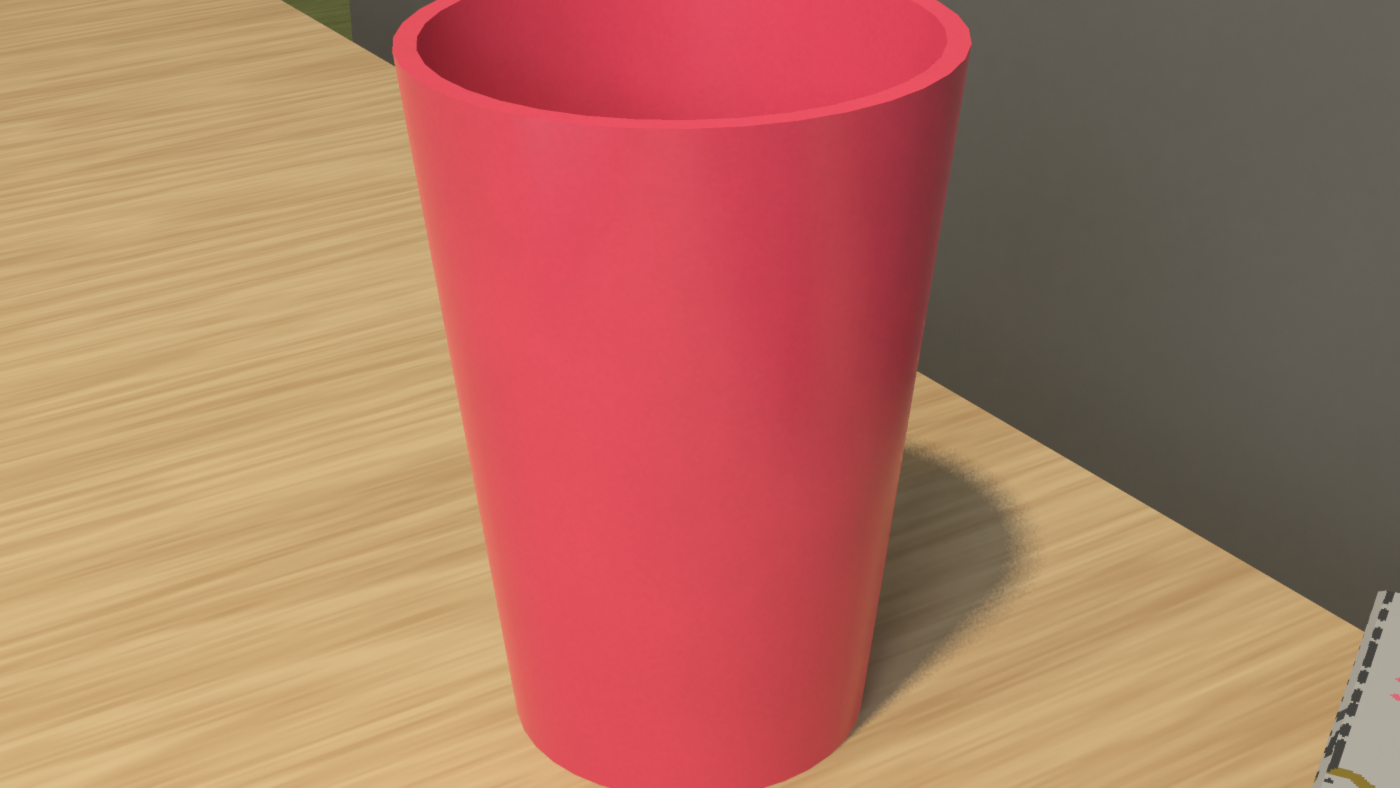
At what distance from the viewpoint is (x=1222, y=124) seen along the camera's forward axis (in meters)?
0.585

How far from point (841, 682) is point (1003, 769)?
0.087 ft

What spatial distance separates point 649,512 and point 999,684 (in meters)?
0.078

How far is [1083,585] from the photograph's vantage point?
1.117 feet

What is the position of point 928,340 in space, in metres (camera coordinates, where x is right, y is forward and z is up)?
(0.080, 0.729, 0.019)

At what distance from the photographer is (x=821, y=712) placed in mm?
293

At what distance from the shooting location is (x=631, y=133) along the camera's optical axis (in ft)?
0.776

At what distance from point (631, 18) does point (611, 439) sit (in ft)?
0.237

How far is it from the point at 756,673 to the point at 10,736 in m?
0.111

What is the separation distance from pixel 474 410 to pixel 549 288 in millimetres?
30

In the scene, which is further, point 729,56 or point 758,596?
point 729,56

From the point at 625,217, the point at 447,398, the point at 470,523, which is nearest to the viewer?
the point at 625,217

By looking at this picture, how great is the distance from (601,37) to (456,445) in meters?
0.109

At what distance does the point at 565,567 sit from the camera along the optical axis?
0.902 ft

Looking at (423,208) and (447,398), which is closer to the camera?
(423,208)

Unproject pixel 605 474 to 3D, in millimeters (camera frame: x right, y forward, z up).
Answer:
(-12, 263, -10)

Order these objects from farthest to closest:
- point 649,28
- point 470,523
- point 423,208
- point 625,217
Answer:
point 470,523
point 649,28
point 423,208
point 625,217

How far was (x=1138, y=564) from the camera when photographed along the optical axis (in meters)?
0.346

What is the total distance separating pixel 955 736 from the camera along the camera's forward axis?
304 millimetres

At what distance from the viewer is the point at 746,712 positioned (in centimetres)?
28.4

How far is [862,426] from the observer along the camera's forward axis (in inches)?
10.60

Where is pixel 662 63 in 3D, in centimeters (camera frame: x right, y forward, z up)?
(-0.5, 30.4, 4.8)
